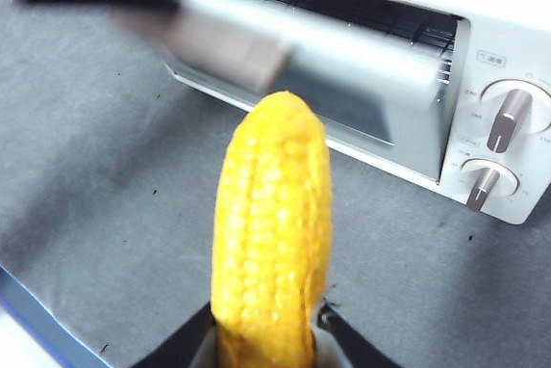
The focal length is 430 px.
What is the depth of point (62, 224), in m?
0.465
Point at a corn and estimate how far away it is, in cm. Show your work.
Location: (273, 228)
Endpoints: (212, 275), (324, 281)
Apparent size = √((324 − 212)² + (281 − 275)²) = 112 px
True size ≈ 3.1 cm
Depth = focal length × true size ÷ apparent size = 430 × 3.1 ÷ 112 = 11.9 cm
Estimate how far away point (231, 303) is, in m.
0.116
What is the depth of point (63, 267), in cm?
44.3
